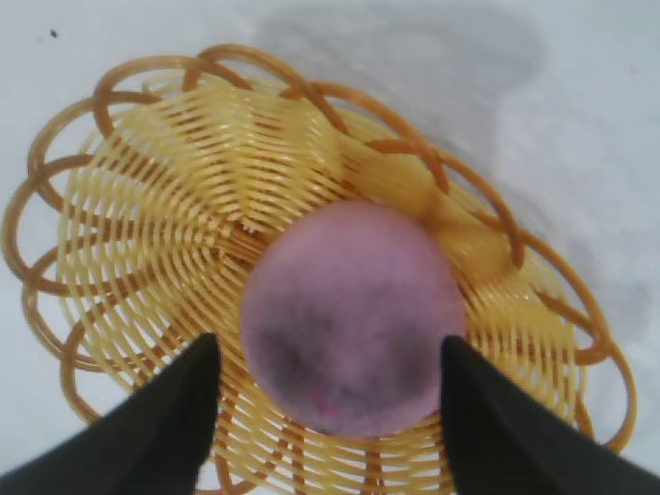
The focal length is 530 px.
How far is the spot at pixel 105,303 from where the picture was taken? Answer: about 16.0 cm
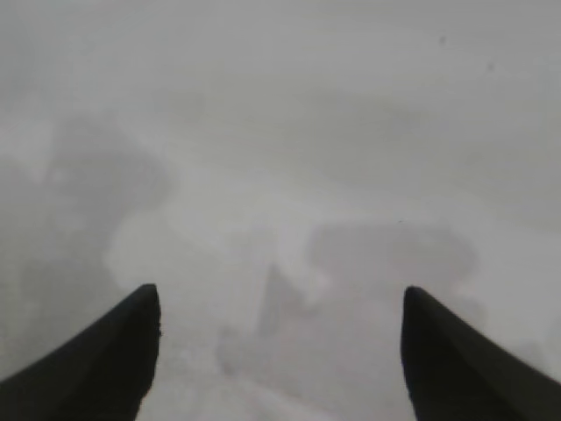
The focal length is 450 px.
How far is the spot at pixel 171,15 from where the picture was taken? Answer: about 32.4 cm
